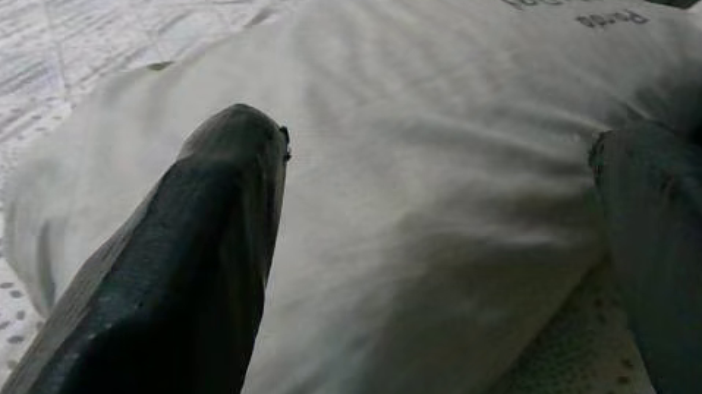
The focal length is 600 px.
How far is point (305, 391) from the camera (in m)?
0.218
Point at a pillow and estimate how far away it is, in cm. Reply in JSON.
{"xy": [443, 104], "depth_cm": 34.8}
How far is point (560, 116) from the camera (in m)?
0.376
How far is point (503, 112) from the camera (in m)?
0.359
